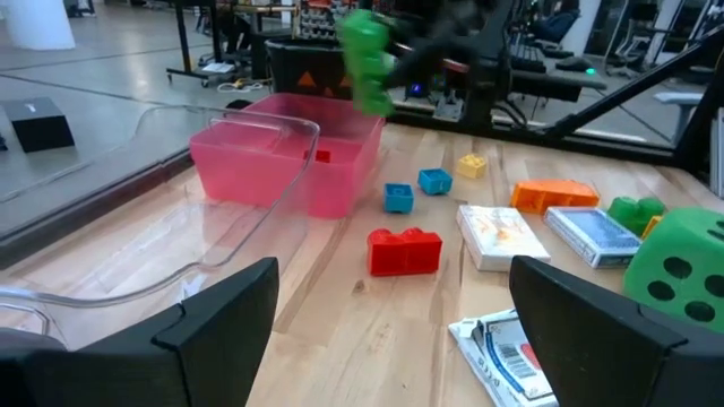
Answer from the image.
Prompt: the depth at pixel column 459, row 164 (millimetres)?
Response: 538

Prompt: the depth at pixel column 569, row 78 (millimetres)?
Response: 1048

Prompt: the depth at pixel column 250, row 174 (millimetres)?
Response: 387

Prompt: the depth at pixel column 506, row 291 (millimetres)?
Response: 323

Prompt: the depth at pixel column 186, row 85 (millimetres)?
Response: 3627

